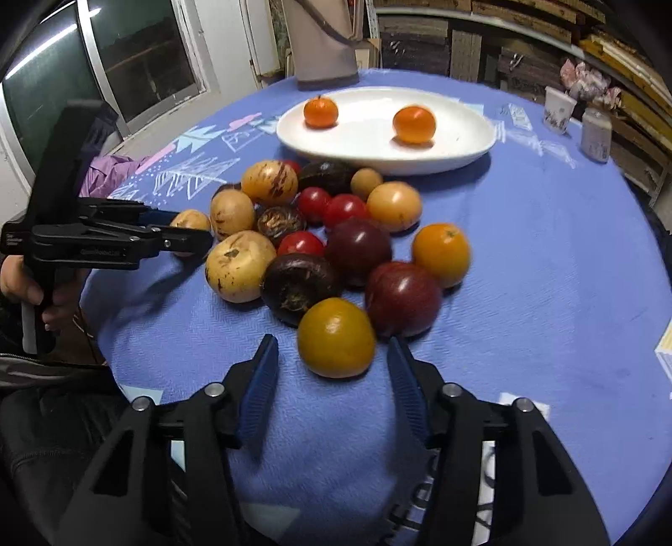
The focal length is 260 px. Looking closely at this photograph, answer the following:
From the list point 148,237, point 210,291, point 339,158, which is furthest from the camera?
point 339,158

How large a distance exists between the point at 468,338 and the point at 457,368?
1.9cm

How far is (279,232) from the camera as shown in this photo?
0.551ft

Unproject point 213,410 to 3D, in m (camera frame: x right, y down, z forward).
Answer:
(-0.037, 0.041, 0.066)

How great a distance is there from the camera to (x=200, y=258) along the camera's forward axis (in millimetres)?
191

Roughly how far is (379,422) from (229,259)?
11.7 centimetres

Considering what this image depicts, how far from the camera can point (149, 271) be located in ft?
0.63

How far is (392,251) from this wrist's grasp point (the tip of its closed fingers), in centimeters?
6.2

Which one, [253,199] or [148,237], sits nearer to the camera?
[148,237]

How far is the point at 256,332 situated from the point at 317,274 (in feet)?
0.17

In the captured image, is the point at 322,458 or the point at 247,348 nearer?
the point at 322,458

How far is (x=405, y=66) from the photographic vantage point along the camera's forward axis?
105.0cm

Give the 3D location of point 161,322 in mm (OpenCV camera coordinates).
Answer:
(-124, 34, 157)

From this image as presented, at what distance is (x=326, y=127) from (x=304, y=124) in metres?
0.03

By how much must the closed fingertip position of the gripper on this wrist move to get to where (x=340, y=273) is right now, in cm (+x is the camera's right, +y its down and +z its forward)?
(0.3, -3.8, 1.1)

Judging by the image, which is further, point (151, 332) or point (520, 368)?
point (151, 332)

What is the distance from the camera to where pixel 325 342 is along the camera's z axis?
10.3cm

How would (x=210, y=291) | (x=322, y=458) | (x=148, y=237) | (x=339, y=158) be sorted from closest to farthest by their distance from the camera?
(x=322, y=458), (x=148, y=237), (x=210, y=291), (x=339, y=158)

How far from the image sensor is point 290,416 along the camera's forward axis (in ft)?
0.37

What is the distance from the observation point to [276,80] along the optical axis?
1.35 metres

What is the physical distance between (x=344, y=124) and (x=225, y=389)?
1.090ft

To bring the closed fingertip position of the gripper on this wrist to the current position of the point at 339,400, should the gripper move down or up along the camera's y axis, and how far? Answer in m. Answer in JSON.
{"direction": "down", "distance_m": 0.024}

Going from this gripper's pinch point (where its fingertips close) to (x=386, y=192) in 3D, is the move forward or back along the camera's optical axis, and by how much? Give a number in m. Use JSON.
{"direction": "forward", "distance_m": 0.040}

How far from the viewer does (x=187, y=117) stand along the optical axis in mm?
1050

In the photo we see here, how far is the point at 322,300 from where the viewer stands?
0.13 meters

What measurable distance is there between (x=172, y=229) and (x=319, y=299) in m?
0.12

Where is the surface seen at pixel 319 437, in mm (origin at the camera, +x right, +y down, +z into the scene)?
(-6, 76, 105)
